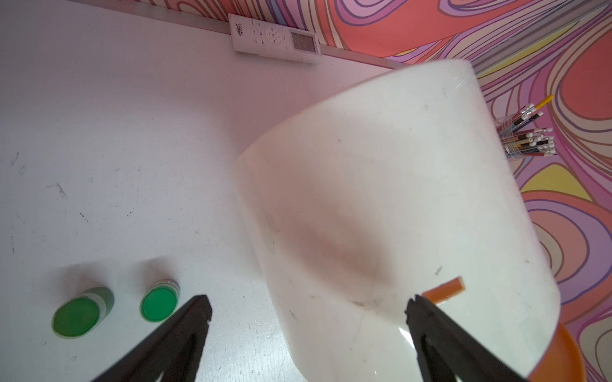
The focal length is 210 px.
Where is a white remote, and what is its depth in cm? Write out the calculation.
Location: (264, 38)
Edges: (230, 32), (319, 49)
Apparent size = √((319 − 230)² + (49 − 32)²) = 91 px
True size ≈ 15.2 cm
Distance from the camera = focal length × true size / apparent size = 210 × 15.2 / 91 = 35.1 cm
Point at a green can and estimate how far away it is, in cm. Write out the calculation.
Location: (81, 313)
Edges: (73, 297), (93, 328)
Apparent size = √((93 − 73)² + (328 − 297)²) = 37 px
True size ≈ 3.2 cm
Distance from the camera = focal length × true size / apparent size = 210 × 3.2 / 37 = 18.2 cm
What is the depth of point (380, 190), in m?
0.110
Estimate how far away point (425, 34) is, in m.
0.469
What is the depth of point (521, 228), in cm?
12.7
